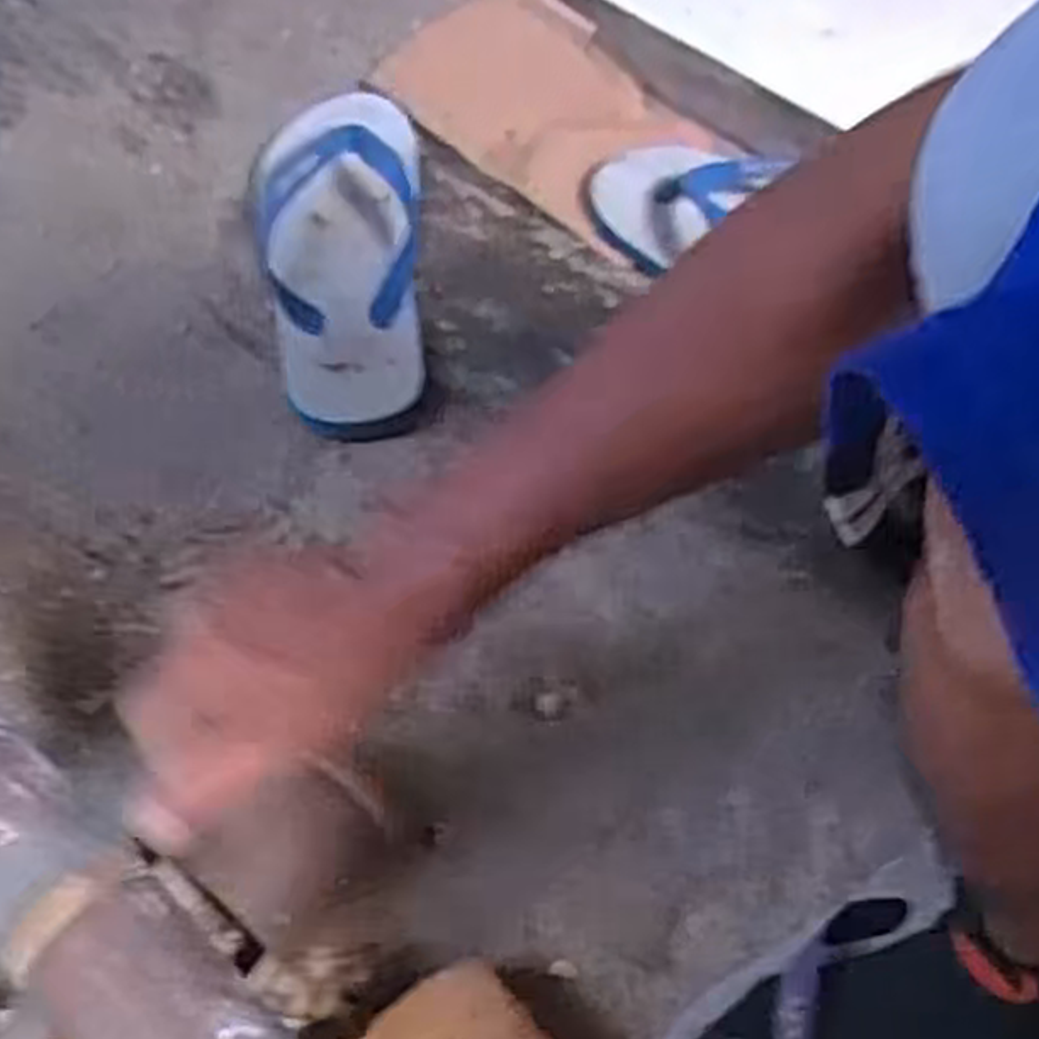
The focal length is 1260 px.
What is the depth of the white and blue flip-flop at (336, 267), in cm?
77.3
